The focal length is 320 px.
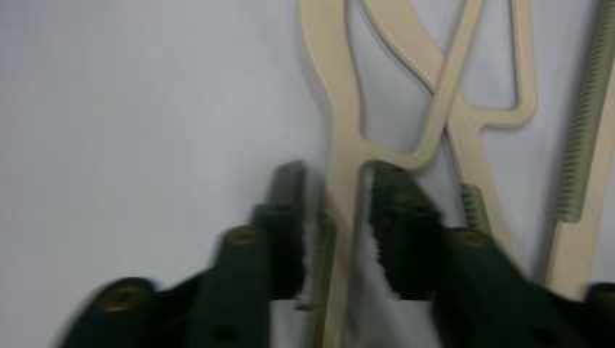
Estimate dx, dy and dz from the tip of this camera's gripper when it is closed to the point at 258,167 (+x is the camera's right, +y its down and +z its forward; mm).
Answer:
(-26, -9, 0)

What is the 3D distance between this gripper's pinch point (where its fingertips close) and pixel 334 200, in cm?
1.5

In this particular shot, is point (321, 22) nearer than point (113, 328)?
No

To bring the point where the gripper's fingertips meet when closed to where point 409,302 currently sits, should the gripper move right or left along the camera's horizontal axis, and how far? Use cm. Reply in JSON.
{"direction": "right", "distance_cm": 2.5}

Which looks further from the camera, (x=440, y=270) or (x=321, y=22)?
(x=321, y=22)

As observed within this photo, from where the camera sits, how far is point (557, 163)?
11.4 cm

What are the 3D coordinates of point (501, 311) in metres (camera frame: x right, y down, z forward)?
(0.032, 0.022, 0.051)

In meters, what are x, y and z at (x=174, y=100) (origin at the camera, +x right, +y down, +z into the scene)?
(-0.049, -0.027, 0.117)

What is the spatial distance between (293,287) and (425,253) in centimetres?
3.2

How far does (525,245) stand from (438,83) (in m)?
0.07

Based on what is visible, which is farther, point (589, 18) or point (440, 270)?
point (589, 18)

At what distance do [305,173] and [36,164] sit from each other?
3.80 inches

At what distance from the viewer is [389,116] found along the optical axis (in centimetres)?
11.7

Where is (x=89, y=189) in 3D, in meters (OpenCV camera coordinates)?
(-0.077, 0.006, 0.111)

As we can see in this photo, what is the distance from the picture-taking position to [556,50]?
122 mm

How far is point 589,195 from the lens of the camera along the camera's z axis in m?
0.11

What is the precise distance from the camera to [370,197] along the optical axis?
94 millimetres

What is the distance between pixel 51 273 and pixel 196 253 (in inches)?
1.93

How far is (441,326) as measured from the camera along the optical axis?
0.221 ft

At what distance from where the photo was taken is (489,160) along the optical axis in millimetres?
114

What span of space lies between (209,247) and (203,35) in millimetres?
81

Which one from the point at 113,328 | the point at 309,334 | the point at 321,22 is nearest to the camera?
the point at 113,328

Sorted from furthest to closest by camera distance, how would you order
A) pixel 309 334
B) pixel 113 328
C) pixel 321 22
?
pixel 321 22
pixel 309 334
pixel 113 328

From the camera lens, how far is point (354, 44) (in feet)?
0.40

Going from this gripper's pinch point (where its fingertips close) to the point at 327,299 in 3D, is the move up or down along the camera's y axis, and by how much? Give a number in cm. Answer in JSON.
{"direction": "down", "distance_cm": 3.5}

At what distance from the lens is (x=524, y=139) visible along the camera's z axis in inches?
4.54

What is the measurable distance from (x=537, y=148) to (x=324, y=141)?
7.8 cm
